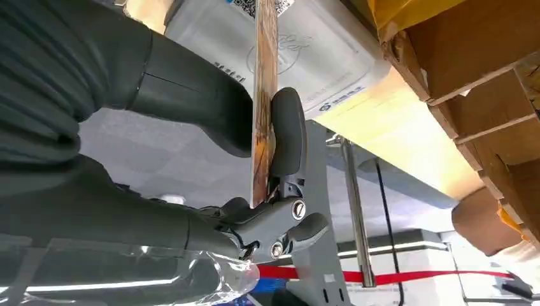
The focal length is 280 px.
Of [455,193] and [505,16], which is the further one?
[455,193]

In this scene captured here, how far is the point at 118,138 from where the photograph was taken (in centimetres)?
181.9

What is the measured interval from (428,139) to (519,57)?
26.2cm

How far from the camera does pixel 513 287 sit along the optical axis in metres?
2.579

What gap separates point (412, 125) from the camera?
29.6 centimetres

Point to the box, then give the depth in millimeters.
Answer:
(484, 71), 96 millimeters

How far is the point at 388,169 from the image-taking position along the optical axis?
2407 mm

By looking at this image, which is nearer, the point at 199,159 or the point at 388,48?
the point at 388,48

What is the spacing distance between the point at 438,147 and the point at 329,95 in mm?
236

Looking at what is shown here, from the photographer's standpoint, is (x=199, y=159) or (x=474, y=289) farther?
(x=474, y=289)

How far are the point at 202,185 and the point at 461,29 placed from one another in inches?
105.08

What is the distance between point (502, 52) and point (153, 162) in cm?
230.9

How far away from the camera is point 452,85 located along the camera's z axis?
0.336 ft

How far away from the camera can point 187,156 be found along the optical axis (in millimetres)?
2077

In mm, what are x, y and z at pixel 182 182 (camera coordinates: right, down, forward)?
(-820, 258, 2566)

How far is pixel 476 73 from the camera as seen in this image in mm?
98

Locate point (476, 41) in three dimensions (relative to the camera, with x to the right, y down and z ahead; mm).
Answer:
(77, -42, 101)

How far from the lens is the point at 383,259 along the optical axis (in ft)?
16.380
